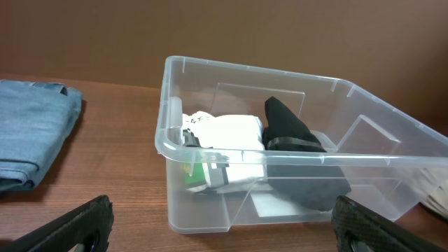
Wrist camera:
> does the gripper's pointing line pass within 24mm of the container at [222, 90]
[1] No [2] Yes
1
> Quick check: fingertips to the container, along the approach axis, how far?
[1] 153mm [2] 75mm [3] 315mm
3
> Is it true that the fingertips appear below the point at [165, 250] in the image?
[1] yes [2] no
2
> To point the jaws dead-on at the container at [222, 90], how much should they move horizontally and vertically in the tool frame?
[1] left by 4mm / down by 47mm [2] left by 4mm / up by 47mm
1
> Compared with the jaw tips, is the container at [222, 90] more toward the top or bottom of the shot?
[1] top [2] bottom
1
